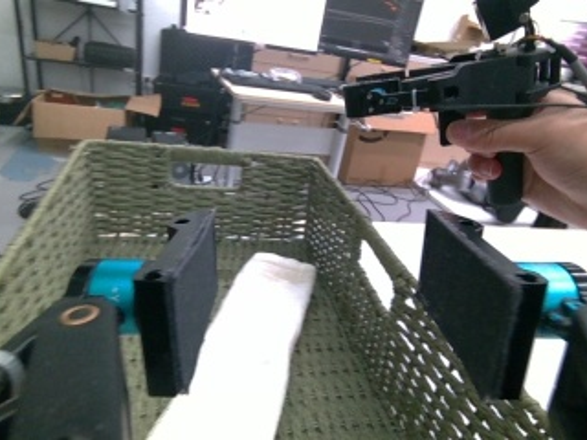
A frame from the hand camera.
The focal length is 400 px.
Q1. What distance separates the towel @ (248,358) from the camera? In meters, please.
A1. 0.308

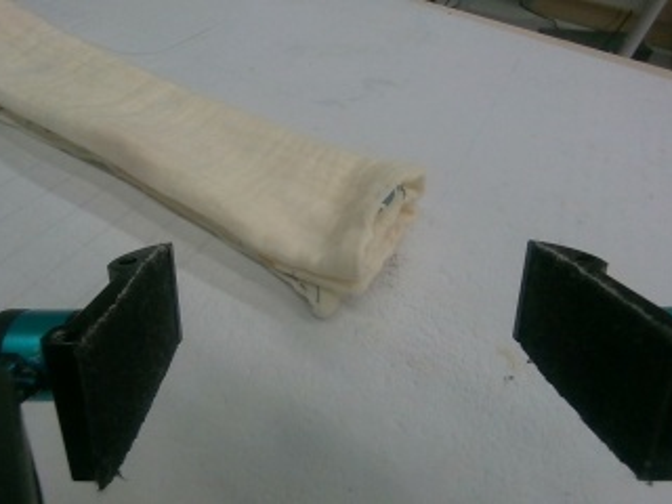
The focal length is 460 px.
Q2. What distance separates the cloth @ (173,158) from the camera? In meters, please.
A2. 0.185

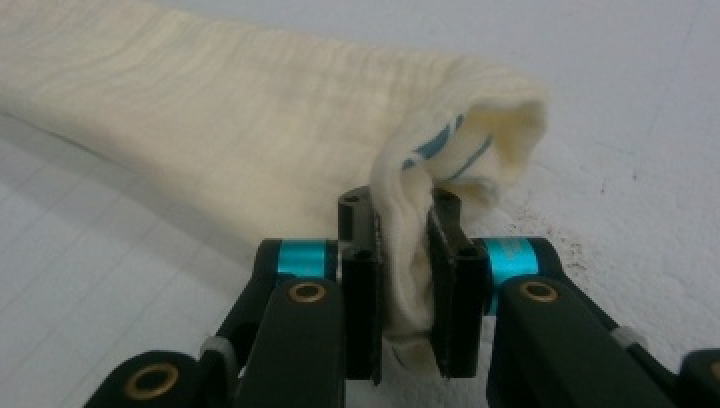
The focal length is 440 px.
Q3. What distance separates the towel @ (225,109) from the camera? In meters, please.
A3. 0.134

